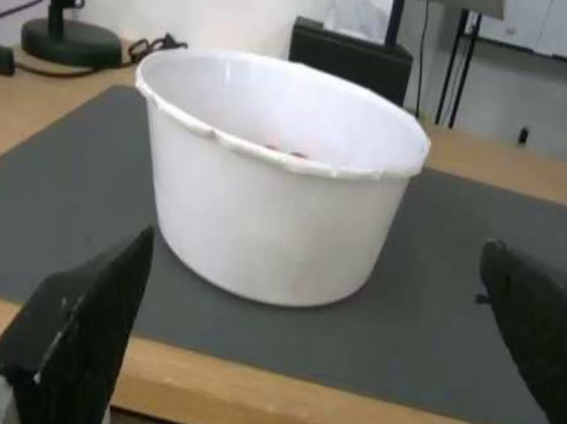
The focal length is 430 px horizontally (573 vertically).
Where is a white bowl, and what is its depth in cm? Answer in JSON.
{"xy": [273, 184], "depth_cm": 25.5}
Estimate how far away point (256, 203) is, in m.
0.263
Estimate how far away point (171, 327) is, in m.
0.273
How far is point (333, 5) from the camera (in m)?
0.713
